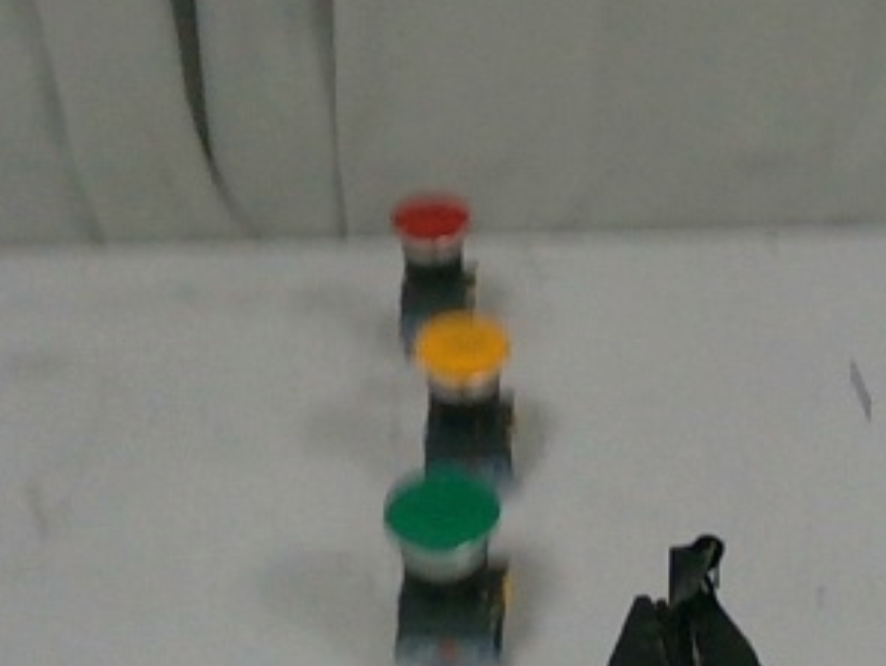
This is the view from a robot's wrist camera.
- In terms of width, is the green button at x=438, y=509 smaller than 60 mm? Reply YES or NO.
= YES.
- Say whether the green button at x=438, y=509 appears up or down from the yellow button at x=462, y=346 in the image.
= down
